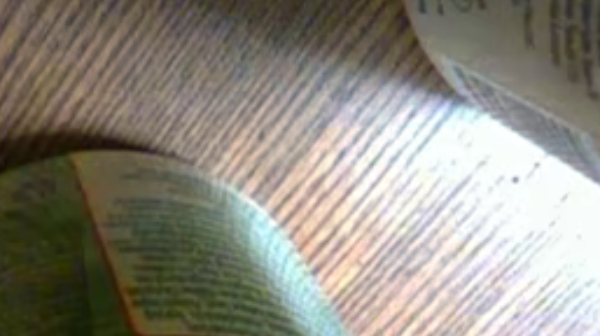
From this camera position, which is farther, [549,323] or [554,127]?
[549,323]

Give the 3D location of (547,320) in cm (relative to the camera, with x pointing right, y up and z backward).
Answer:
(4.4, -2.8, -14.7)

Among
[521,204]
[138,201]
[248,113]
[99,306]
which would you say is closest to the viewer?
[99,306]

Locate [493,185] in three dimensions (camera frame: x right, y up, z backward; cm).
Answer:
(3.1, -0.3, -13.1)

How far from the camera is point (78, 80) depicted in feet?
0.339

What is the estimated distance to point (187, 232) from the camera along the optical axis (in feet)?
0.275

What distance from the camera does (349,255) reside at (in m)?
0.128

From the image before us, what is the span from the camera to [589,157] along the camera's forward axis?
82 millimetres

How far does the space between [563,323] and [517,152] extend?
0.126 ft

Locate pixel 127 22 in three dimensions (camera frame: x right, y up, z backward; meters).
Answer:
(-0.024, 0.020, -0.102)

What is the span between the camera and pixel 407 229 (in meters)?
0.130

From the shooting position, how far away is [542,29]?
7.6 centimetres

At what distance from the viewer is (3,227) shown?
85mm

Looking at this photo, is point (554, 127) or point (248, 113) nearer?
point (554, 127)

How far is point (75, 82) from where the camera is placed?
10.3cm

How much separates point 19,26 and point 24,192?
23mm

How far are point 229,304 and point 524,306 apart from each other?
3.42 inches

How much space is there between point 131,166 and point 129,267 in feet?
0.090

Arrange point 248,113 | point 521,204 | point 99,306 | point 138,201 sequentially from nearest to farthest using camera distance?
1. point 99,306
2. point 138,201
3. point 248,113
4. point 521,204

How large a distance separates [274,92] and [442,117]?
0.027 metres

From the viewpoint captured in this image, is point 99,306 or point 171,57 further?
point 171,57

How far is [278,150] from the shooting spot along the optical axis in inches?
4.61
